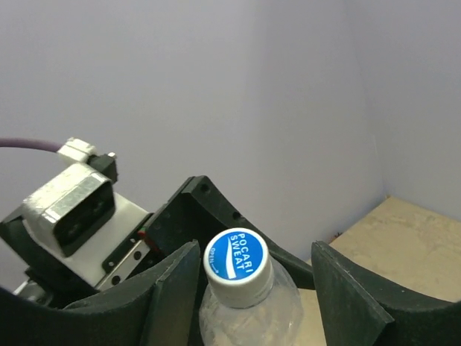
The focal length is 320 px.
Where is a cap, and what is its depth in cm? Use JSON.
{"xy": [235, 259], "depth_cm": 14.0}
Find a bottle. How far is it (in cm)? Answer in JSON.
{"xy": [251, 308], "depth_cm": 14.9}
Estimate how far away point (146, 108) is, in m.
0.638
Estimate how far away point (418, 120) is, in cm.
77.6
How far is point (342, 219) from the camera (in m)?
0.952
